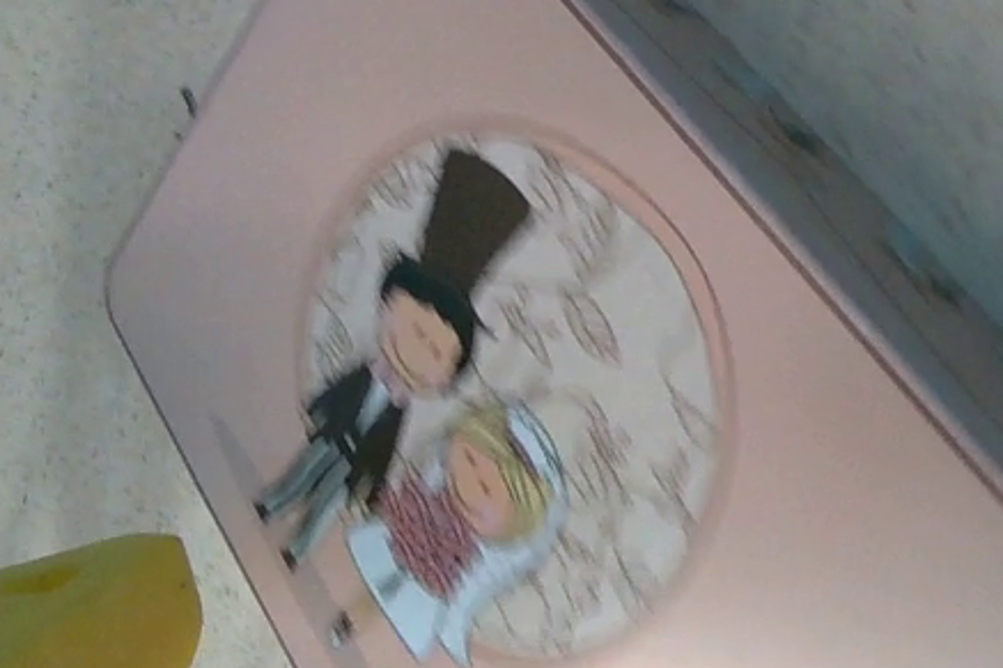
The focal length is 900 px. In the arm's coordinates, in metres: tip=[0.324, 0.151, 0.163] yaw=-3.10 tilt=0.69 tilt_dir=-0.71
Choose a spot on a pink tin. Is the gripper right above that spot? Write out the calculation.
Pink tin: pixel (609, 457)
Where the gripper would land: (842, 442)
Offset right in the picture ~ -0.046 m
Offset up in the picture ~ -0.008 m
Picture right, in the arm's axes = (cos(yaw), sin(yaw)) = (cos(-3.10), sin(-3.10)) = (-0.999, -0.042)
Picture up, in the arm's axes = (-sin(yaw), cos(yaw)) = (0.042, -0.999)
Move = offset right * picture right + offset up * picture up = -0.046 * (-0.999, -0.042) + (-0.008) * (0.042, -0.999) = (0.046, 0.010) m
Target = tip + move = (0.324, 0.151) + (0.046, 0.010) = (0.370, 0.161) m
Length of the move = sqrt(0.046**2 + 0.010**2) = 0.047 m
Lined up (within 0.02 m)? 0.047 >= 0.02, so no
